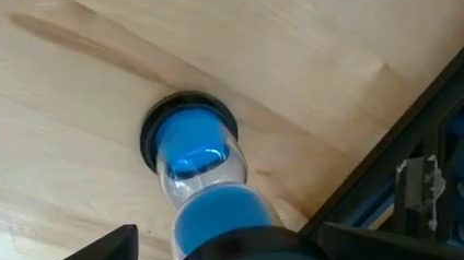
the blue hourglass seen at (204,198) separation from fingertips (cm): 2
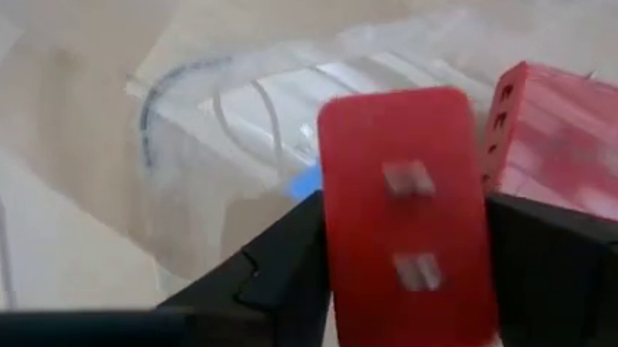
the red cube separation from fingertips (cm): 6
